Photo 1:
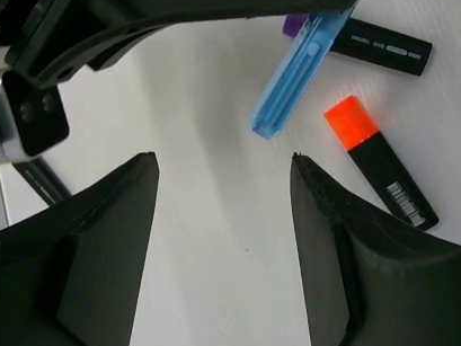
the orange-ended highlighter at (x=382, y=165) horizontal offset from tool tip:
right 10.6 cm
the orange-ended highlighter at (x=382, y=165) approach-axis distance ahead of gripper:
8.4 cm
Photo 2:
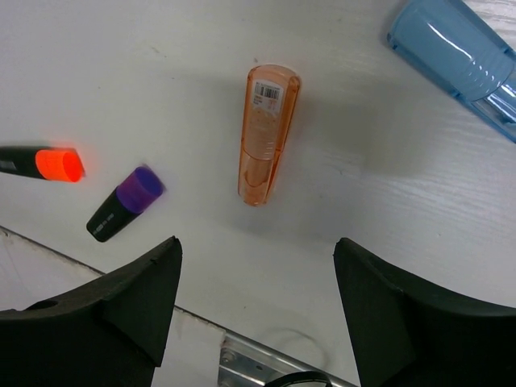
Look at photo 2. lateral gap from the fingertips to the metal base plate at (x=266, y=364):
right 0.5 cm
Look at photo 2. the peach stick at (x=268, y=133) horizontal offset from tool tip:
right 0.6 cm
